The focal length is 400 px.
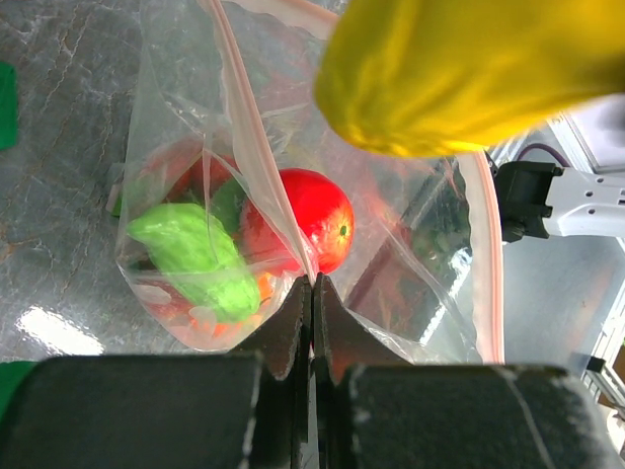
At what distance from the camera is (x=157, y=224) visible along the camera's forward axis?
223 mm

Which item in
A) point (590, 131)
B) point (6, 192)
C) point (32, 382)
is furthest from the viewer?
point (590, 131)

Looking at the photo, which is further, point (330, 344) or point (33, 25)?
point (33, 25)

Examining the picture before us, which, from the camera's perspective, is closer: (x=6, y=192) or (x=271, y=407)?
(x=271, y=407)

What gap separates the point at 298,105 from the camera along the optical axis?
0.437 m

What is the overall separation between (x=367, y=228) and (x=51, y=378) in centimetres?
47.0

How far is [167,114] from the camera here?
37.9 cm

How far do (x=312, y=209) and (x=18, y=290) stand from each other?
264 mm

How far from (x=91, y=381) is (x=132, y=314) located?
0.377 metres

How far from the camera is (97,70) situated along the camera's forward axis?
1.158 ft

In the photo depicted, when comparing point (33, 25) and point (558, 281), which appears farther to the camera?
point (558, 281)

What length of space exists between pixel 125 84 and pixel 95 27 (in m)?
0.052

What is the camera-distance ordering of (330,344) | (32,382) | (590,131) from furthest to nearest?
(590,131) → (330,344) → (32,382)

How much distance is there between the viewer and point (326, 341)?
87 millimetres

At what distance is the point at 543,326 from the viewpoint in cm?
67.2

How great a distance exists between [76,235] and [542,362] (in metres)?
0.720

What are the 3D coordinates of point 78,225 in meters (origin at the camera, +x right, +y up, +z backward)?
(-0.206, 0.008, -0.350)

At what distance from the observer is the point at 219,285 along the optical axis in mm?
231

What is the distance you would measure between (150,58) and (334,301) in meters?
0.353

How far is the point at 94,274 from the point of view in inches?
14.08

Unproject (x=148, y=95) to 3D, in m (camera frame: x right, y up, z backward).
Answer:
(-0.154, 0.130, -0.372)

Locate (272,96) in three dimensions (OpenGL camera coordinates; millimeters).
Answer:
(-42, 148, -425)

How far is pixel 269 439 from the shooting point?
4.8cm
